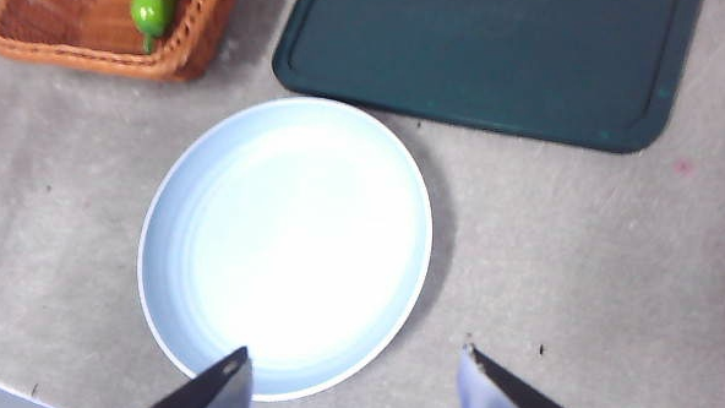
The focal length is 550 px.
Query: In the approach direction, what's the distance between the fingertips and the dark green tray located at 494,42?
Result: roughly 11.0 in
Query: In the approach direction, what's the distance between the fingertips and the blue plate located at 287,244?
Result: roughly 9.2 in
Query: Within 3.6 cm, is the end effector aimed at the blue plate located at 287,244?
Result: nope
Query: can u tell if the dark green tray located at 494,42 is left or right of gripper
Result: right
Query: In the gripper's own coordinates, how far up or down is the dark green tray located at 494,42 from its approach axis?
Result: up: 2.8 in
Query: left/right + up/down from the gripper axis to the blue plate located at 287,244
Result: left: 1.8 in, down: 2.2 in
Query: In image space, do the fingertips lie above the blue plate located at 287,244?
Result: nope
